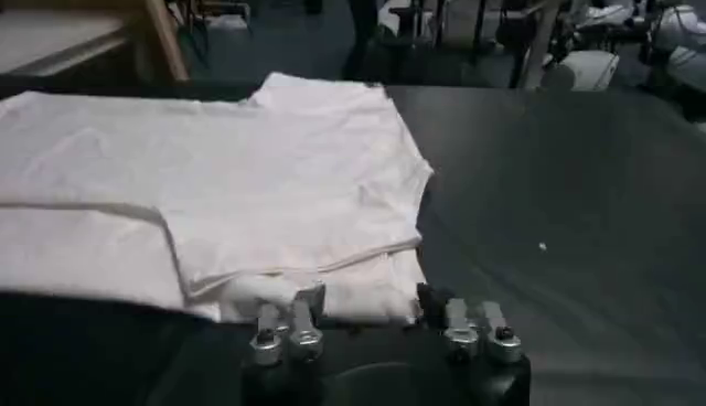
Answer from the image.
distance from camera to the spot at pixel <181, 74>? No need to be exact.
Roughly 1.13 meters from the viewpoint.
Measure how far the spot at pixel <400, 41> and the spot at pixel <181, 74> are from each other. No need to be exact.
Best guess: 0.86 meters.
What's farther from the viewpoint: the spot at pixel <400, 41> or the spot at pixel <632, 231>?
The spot at pixel <400, 41> lies farther out.
The spot at pixel <238, 205> nearer to the lens than the spot at pixel <571, 276>? Write 1 for yes and 0 for no.
0
Measure how far the spot at pixel <571, 276> and the spot at pixel <416, 239> are from each other. No need to be exact.
Estimated: 0.12 meters.
Give me the range from the camera to the spot at pixel <416, 239>. No need to be exact.
0.30 meters, roughly.
Let me know the depth of the spot at pixel <608, 192>. No need to be exact.
The camera is 0.34 meters from the spot at pixel <608, 192>.
